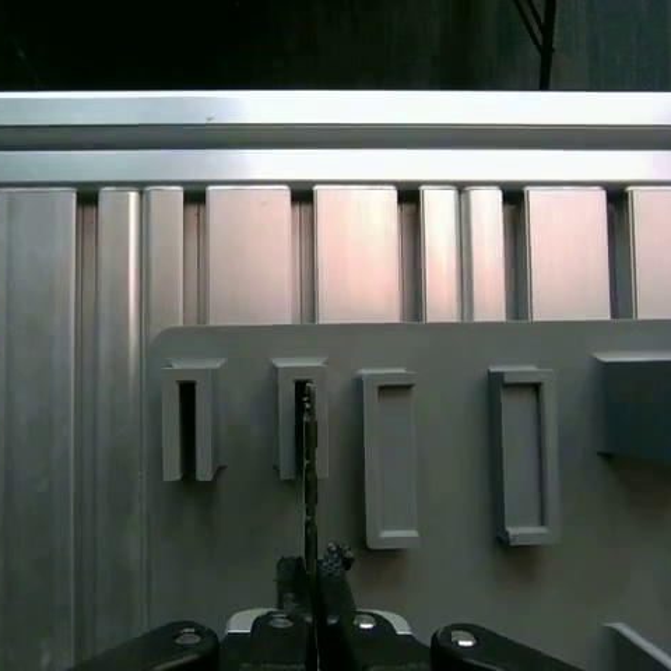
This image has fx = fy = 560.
If the grey plastic holder plate at column 633, row 555 were shoved to the right across the picture, would it head toward the middle or the edge?
the edge
If the grey plastic holder plate at column 633, row 555 were slid straight up to the top edge of the photo, would it still be in the right half?
yes
